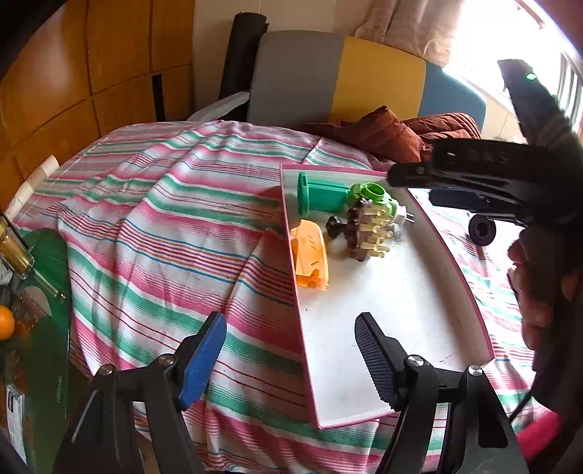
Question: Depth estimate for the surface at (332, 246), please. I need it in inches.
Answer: 9 in, roughly.

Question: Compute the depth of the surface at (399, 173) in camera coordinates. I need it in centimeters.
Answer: Its depth is about 14 cm.

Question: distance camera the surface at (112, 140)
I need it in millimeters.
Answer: Depth: 445 mm.

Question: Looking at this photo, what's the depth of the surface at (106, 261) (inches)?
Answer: The surface at (106, 261) sits about 8 in away.

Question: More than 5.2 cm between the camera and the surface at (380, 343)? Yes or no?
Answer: yes

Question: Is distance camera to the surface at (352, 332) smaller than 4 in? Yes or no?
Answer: no

